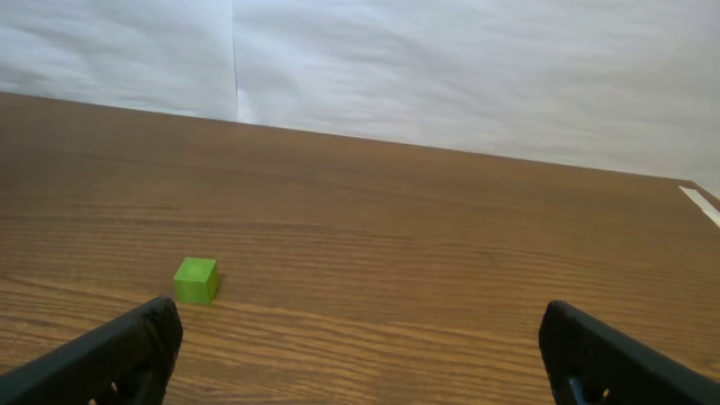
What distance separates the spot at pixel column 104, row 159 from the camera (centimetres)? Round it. 49cm.
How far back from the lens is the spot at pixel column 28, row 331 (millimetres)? 266mm.
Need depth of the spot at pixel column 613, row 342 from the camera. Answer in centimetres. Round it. 7cm.
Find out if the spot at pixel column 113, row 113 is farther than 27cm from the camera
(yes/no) Yes.
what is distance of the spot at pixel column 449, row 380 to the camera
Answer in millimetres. 270mm.
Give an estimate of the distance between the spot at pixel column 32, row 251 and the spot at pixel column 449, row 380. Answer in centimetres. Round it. 38cm.
